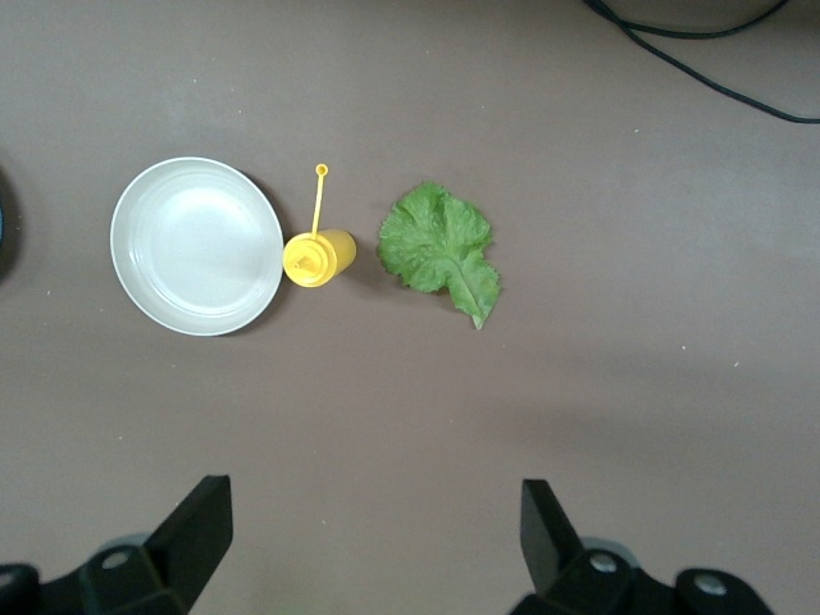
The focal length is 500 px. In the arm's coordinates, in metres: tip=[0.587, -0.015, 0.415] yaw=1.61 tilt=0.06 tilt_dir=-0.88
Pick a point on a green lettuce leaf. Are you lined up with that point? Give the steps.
Green lettuce leaf: at (433, 236)
Going straight down, the gripper lands at: (418, 305)
Offset right in the image ≈ 0.017 m
Offset up in the image ≈ 0.079 m
Image right, in the arm's axes = (cos(yaw), sin(yaw)) = (cos(1.61), sin(1.61)) = (-0.039, 0.999)
Image up, in the arm's axes = (-sin(yaw), cos(yaw)) = (-0.999, -0.039)
Move = offset right × image right + offset up × image up = 0.017 × (-0.039, 0.999) + 0.079 × (-0.999, -0.039) = (-0.080, 0.014) m
Goal = tip + move = (0.587, -0.015) + (-0.080, 0.014) = (0.507, -0.001) m
Length of the move = √((-0.080)² + 0.014²) = 0.081 m
Lined up (within 0.02 m)? 0.081 ≥ 0.02, so no
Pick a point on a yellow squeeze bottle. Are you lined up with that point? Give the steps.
Yellow squeeze bottle: at (317, 255)
Going straight down, the gripper lands at: (418, 305)
Offset right in the image ≈ -0.080 m
Offset up in the image ≈ 0.066 m
Image right, in the arm's axes = (cos(yaw), sin(yaw)) = (cos(1.61), sin(1.61)) = (-0.039, 0.999)
Image up, in the arm's axes = (-sin(yaw), cos(yaw)) = (-0.999, -0.039)
Move = offset right × image right + offset up × image up = -0.080 × (-0.039, 0.999) + 0.066 × (-0.999, -0.039) = (-0.063, -0.082) m
Goal = tip + move = (0.587, -0.015) + (-0.063, -0.082) = (0.524, -0.097) m
Length of the move = √((-0.063)² + (-0.082)²) = 0.103 m
Lined up (within 0.02 m)? 0.103 ≥ 0.02, so no
